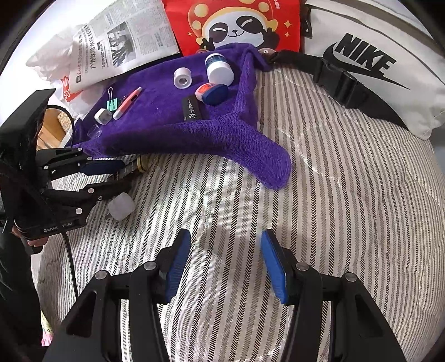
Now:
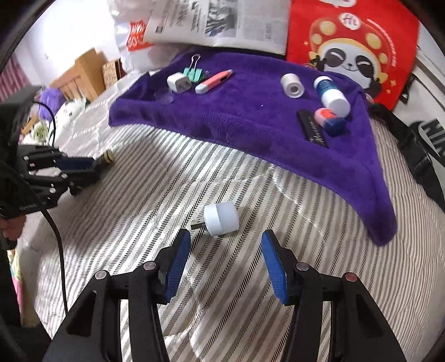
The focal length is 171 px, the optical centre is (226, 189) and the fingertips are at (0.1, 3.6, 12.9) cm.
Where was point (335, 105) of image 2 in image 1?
[215, 76]
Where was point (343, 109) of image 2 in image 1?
[225, 75]
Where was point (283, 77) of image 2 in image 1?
[174, 74]
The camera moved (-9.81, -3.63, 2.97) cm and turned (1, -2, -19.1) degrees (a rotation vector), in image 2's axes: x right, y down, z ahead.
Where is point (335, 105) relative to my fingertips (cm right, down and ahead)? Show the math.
Match in image 1: (215, 76)
Lens distortion: too large to triangulate
Estimated depth ≈ 16.8 cm
Right of the camera ≈ 14.1 cm
Down from the camera ≈ -10.7 cm
Offset = (right, down, depth) − fingertips = (14.1, -10.7, 16.8) − (0.1, 3.6, 12.9) = (14.0, -14.3, 3.9) cm
Would the fingertips close on that exact spot? no
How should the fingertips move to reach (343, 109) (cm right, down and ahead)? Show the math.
Match in image 1: (225, 75)
Lens distortion: too large to triangulate
Estimated depth ≈ 16.7 cm
Right of the camera ≈ 15.4 cm
Down from the camera ≈ -10.4 cm
Offset = (right, down, depth) − fingertips = (15.4, -10.4, 16.7) − (0.1, 3.6, 12.9) = (15.3, -14.0, 3.8) cm
Would the fingertips close on that exact spot? no
